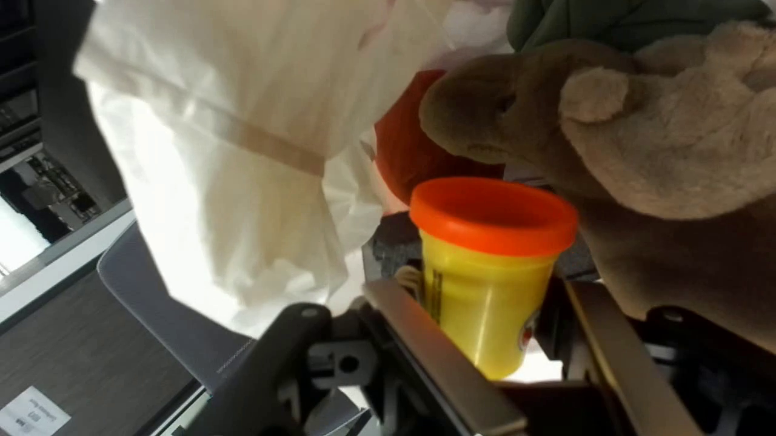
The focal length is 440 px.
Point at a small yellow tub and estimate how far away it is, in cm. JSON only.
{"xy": [485, 303], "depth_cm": 12.4}
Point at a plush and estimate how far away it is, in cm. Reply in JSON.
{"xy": [667, 139], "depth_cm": 11.7}
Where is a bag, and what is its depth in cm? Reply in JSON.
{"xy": [242, 182], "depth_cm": 11.0}
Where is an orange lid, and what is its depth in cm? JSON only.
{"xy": [494, 212], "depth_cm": 12.9}
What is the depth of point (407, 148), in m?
0.22
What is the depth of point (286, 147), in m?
0.12
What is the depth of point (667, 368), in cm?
11.5
